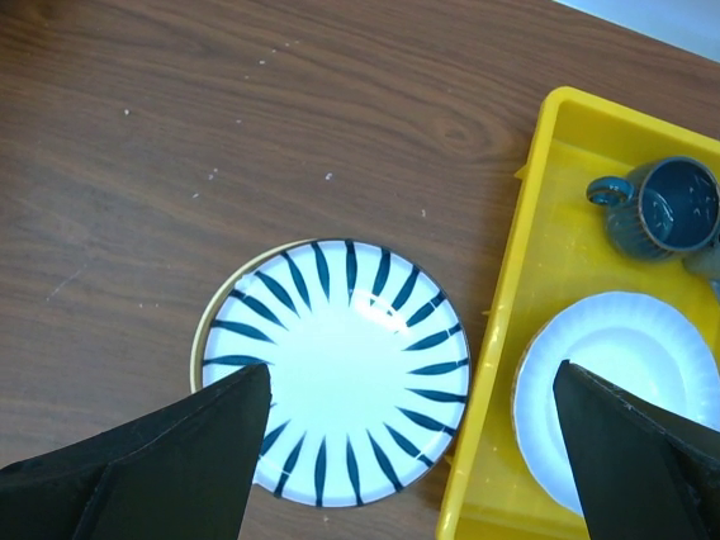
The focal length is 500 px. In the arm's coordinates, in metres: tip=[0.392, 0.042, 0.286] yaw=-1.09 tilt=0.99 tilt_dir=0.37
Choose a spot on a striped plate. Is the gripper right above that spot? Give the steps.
Striped plate: at (359, 336)
Where the gripper would land: (364, 366)
Offset right in the image ≈ -0.004 m
Offset up in the image ≈ 0.023 m
Image right, in the arm's axes = (cos(yaw), sin(yaw)) = (cos(-1.09), sin(-1.09)) = (0.462, -0.887)
Image up, in the arm's axes = (-sin(yaw), cos(yaw)) = (0.887, 0.462)
Move = offset right × image right + offset up × image up = -0.004 × (0.462, -0.887) + 0.023 × (0.887, 0.462) = (0.019, 0.014) m
Target = tip + move = (0.392, 0.042) + (0.019, 0.014) = (0.411, 0.056) m
Distance to move = √(0.019² + 0.014²) = 0.024 m
Lined up (within 0.02 m)? 0.024 ≥ 0.02, so no
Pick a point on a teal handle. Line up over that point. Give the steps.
Teal handle: at (610, 190)
Where the gripper would land: (364, 366)
Offset right in the image ≈ 0.196 m
Offset up in the image ≈ 0.142 m
Image right, in the arm's axes = (cos(yaw), sin(yaw)) = (cos(-1.09), sin(-1.09)) = (0.462, -0.887)
Image up, in the arm's axes = (-sin(yaw), cos(yaw)) = (0.887, 0.462)
Move = offset right × image right + offset up × image up = 0.196 × (0.462, -0.887) + 0.142 × (0.887, 0.462) = (0.217, -0.108) m
Target = tip + move = (0.392, 0.042) + (0.217, -0.108) = (0.609, -0.066) m
Distance to move = √(0.217² + (-0.108)²) = 0.242 m
Lined up to begin with (within 0.02 m)? 0.242 ≥ 0.02, so no
